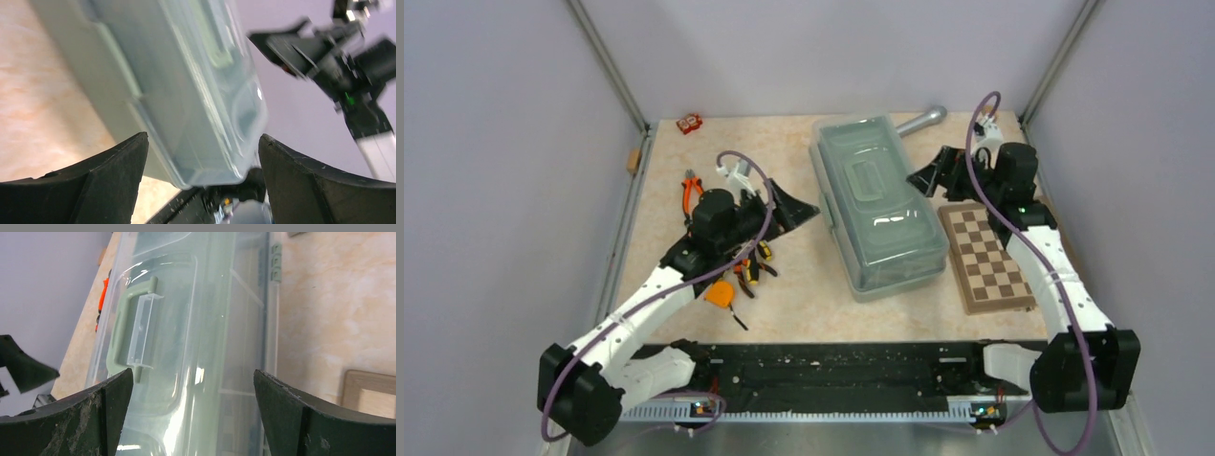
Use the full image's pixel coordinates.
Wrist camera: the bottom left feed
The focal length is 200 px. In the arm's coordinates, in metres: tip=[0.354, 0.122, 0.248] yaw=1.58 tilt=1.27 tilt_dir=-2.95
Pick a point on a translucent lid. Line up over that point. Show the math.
Translucent lid: at (205, 325)
Spot straight below the gripper: (203, 376)
Gap right in the picture ≈ 0.002 m
Gap up in the picture ≈ 0.045 m
Picture right, in the arm's axes = (cos(yaw), sin(yaw)) = (cos(1.58), sin(1.58)) = (-0.009, 1.000)
Picture up, in the arm's axes = (-sin(yaw), cos(yaw)) = (-1.000, -0.009)
Move = gap right × picture right + gap up × picture up = 0.002 × (-0.009, 1.000) + 0.045 × (-1.000, -0.009) = (-0.045, 0.002) m
Goal = tip + move = (0.354, 0.122) + (-0.045, 0.002) = (0.309, 0.124) m
Length of the move = √((-0.045)² + 0.002²) = 0.045 m
Lined up already (within 0.02 m)? 0.045 ≥ 0.02, so no
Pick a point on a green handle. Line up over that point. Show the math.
Green handle: at (120, 320)
Spot straight below the gripper: (203, 376)
Gap right in the picture ≈ -0.100 m
Gap up in the picture ≈ 0.072 m
Picture right, in the arm's axes = (cos(yaw), sin(yaw)) = (cos(1.58), sin(1.58)) = (-0.009, 1.000)
Picture up, in the arm's axes = (-sin(yaw), cos(yaw)) = (-1.000, -0.009)
Move = gap right × picture right + gap up × picture up = -0.100 × (-0.009, 1.000) + 0.072 × (-1.000, -0.009) = (-0.071, -0.101) m
Goal = tip + move = (0.354, 0.122) + (-0.071, -0.101) = (0.283, 0.021) m
Length of the move = √((-0.071)² + (-0.101)²) = 0.123 m
Lined up already (within 0.02 m)? 0.123 ≥ 0.02, so no
